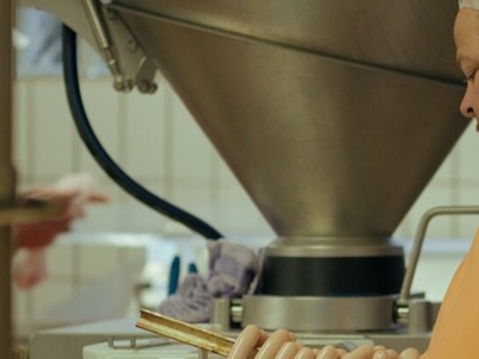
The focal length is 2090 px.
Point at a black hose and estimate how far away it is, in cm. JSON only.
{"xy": [104, 154], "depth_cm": 481.9}
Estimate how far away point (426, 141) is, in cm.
467.5
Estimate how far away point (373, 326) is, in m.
4.569
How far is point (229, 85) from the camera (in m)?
4.540
